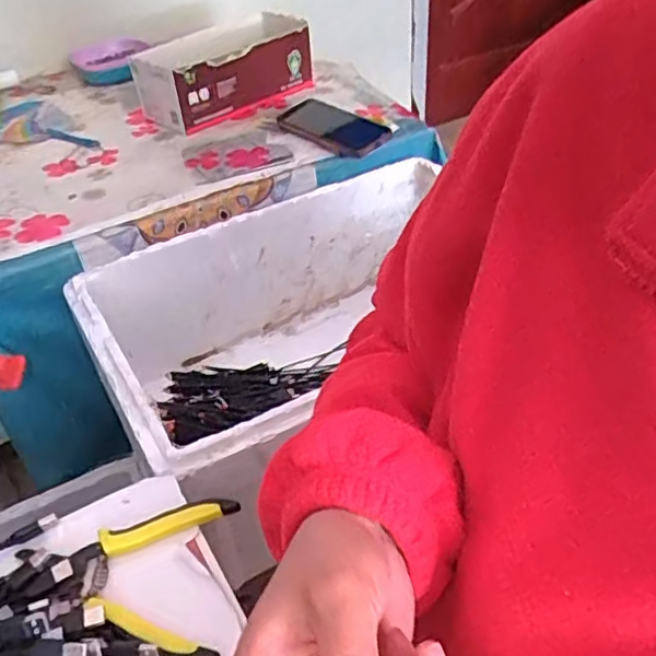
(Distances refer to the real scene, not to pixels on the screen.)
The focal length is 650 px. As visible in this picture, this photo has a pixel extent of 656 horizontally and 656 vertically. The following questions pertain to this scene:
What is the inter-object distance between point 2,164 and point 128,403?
0.501 metres

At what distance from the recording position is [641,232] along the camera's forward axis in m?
0.202

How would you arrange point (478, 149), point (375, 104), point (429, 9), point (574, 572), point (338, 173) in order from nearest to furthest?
point (574, 572)
point (478, 149)
point (338, 173)
point (375, 104)
point (429, 9)

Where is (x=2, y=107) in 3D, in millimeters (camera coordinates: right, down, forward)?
(-510, -346, 1026)

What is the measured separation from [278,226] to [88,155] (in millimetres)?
297

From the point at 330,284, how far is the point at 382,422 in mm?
668

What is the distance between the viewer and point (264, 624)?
0.250m

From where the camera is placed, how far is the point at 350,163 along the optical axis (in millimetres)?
882

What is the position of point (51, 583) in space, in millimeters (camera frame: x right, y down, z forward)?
(-190, 175, 449)

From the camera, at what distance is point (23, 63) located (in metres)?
1.187

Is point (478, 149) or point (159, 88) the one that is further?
point (159, 88)

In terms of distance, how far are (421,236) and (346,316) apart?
683mm

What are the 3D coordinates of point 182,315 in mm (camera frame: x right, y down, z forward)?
(-189, -16, 846)

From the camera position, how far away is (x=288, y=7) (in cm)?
145.8

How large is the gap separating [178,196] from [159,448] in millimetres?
375

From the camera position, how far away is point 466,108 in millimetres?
2002

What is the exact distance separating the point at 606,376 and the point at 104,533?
383mm

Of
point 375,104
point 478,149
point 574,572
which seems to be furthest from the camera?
point 375,104

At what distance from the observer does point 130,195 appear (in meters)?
0.831

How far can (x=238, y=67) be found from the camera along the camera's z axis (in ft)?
3.117

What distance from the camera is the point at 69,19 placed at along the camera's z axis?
1061mm

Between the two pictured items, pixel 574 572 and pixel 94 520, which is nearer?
pixel 574 572
